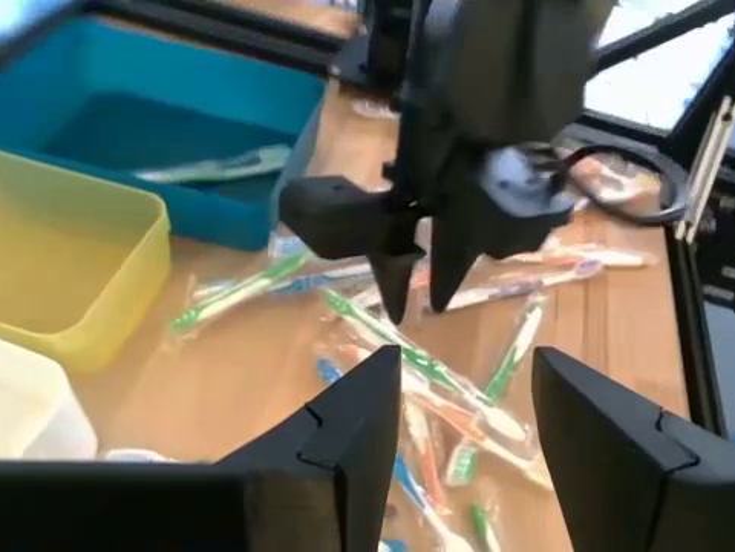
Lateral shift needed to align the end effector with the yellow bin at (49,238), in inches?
left by 12.3 inches

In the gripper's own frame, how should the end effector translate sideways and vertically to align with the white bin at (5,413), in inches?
left by 10.9 inches, then down by 5.2 inches

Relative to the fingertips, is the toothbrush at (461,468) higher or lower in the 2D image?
lower

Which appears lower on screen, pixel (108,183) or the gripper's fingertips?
the gripper's fingertips

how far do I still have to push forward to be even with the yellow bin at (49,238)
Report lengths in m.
about 0.289 meters

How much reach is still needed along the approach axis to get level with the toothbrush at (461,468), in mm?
about 180 millimeters

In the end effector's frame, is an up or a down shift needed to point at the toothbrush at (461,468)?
down

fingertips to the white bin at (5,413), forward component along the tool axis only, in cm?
about 16.9 centimeters

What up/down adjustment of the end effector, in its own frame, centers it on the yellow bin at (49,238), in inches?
down by 1.9 inches

